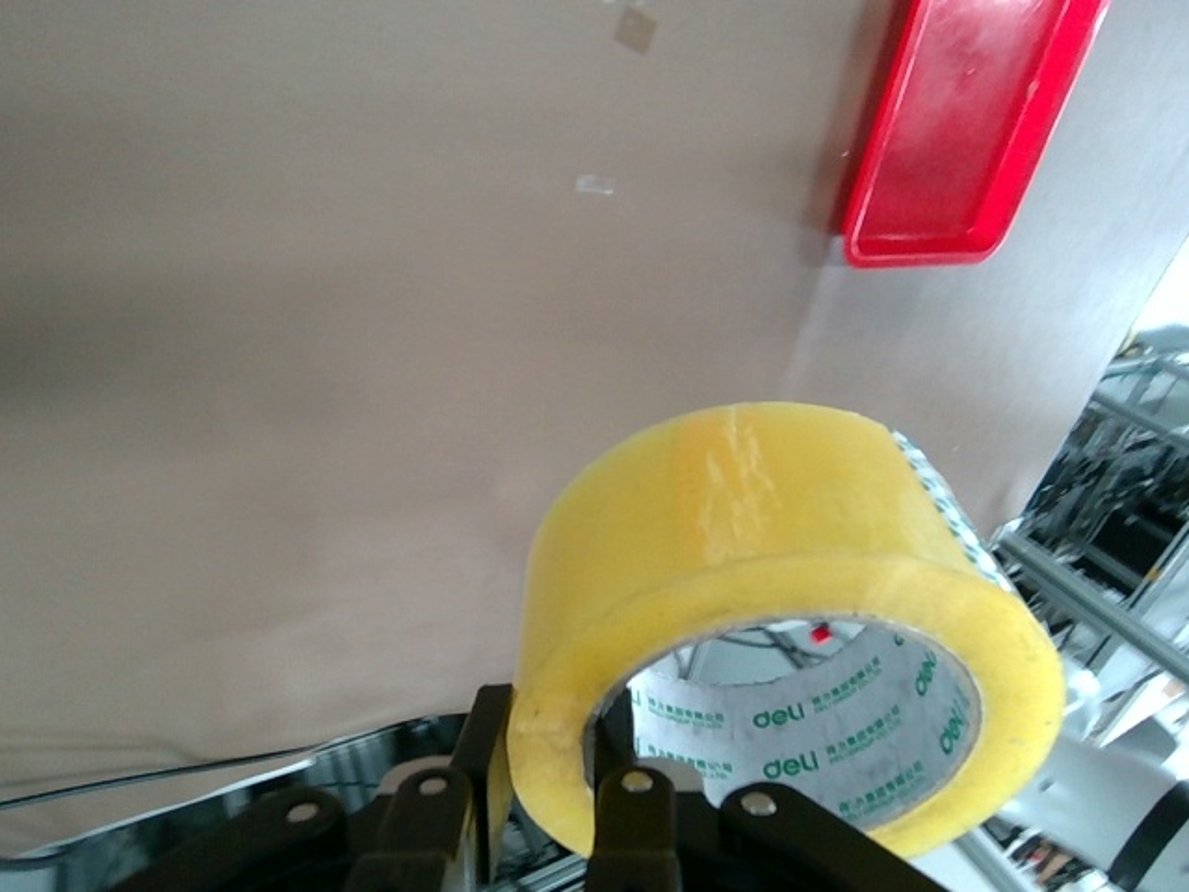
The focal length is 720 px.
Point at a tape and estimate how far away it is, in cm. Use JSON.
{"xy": [749, 515], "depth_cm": 12.1}
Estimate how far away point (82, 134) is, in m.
0.41
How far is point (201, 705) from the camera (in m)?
0.67
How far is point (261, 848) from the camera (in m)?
0.10
